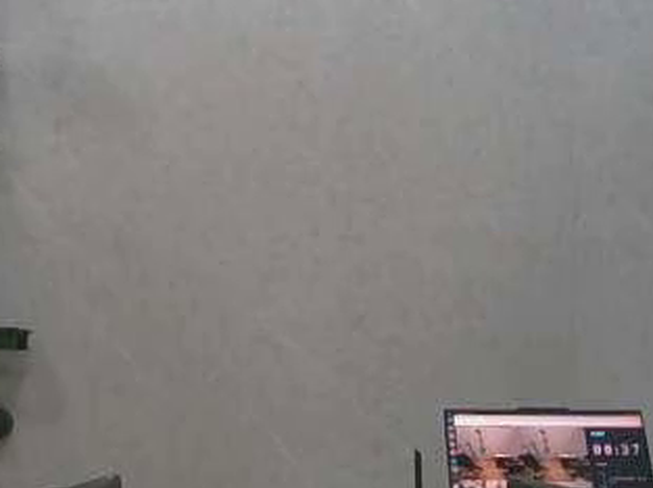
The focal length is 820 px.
Distance of point (457, 151) from camera < 2.5 metres? Return a boolean.

True

Estimate the distance between the camera and point (633, 21). In metres, please. Digits only.

1.68

Is it more than 3 metres from the camera to point (190, 36)? Return a boolean.

False

Depth estimate for point (608, 313), please. In metres, please. Digits only.

1.60

Can you tell if point (389, 282) is more than 1 metre away from the camera? Return a boolean.

True

is point (11, 71) closer than 3 metres to the camera
Return a boolean.

True

Depth to point (489, 451), please. In metres, please. Digits only.

1.36

